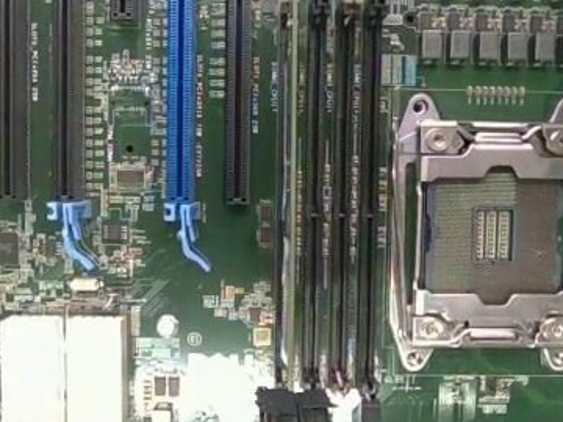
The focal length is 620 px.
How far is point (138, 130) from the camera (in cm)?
22.8
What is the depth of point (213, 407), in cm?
23.3
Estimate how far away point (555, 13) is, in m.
0.23
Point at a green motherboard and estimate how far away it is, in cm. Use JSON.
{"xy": [216, 225], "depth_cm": 23.0}
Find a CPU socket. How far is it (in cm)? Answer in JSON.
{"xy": [494, 261], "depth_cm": 23.0}
